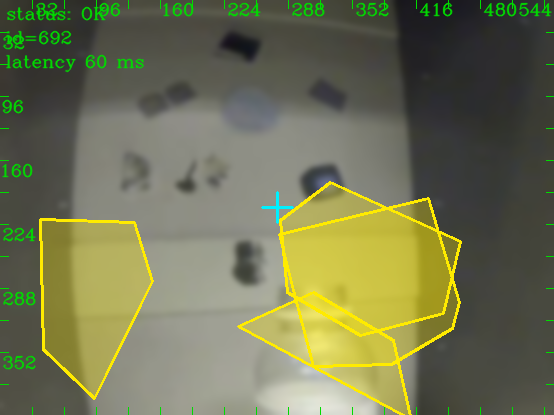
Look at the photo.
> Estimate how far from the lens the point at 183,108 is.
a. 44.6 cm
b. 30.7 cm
a.
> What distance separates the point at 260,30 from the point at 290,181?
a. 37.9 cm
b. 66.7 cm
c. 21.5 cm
c.
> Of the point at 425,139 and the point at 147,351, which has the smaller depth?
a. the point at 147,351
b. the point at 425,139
a.
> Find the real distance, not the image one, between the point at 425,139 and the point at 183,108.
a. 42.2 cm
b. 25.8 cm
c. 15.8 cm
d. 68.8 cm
b.
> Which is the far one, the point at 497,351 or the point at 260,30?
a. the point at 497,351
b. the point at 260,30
b.
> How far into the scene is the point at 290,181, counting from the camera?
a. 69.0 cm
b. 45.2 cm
b.
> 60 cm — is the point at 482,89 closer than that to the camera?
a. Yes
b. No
a.
